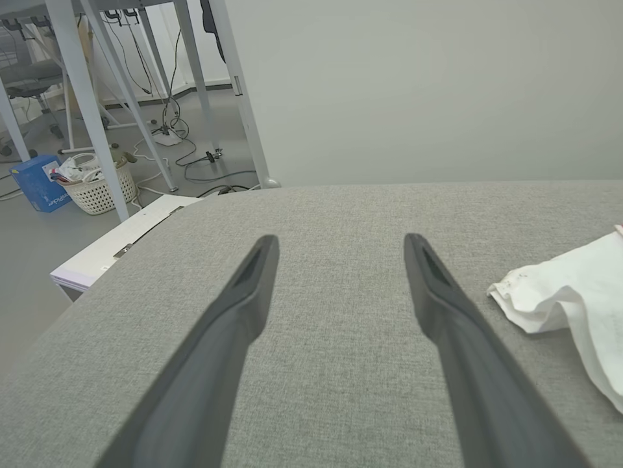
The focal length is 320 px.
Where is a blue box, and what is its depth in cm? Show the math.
Pixel: (47, 195)
Edges: (31, 159), (54, 209)
Size in the image = sqrt((54 - 31)**2 + (209 - 159)**2) = 55 px
True size ~ 20.8 cm
Distance from the camera = focal length * true size / size in the image = 320 * 20.8 / 55 = 121.0 cm
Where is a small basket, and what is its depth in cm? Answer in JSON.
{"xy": [90, 195], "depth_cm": 114.8}
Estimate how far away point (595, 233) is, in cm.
24.7
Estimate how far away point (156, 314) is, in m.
0.247
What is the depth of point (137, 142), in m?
1.939
